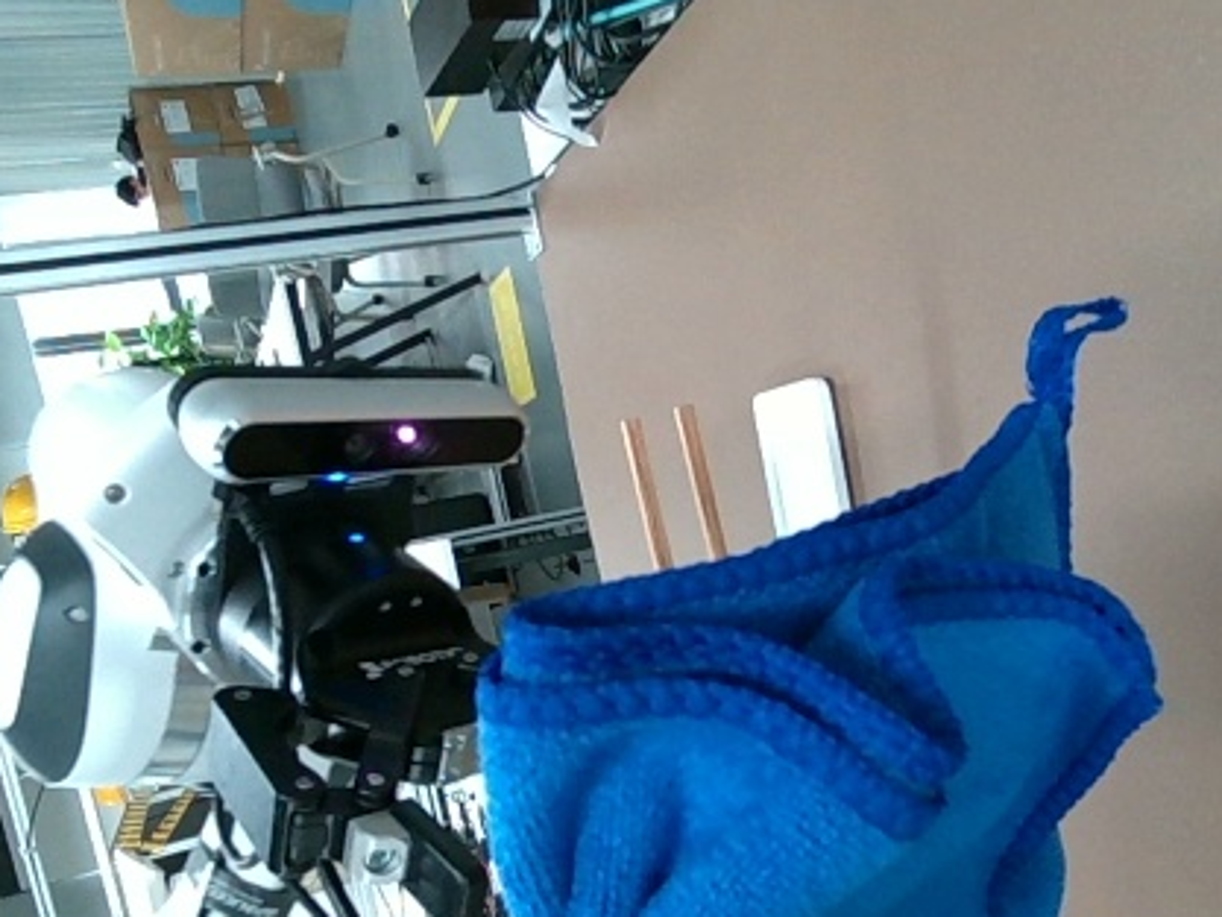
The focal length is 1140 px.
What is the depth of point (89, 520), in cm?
41.7
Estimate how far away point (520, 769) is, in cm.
14.4
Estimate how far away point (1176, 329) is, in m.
0.544
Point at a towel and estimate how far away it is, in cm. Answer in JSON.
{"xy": [783, 771], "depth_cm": 14.2}
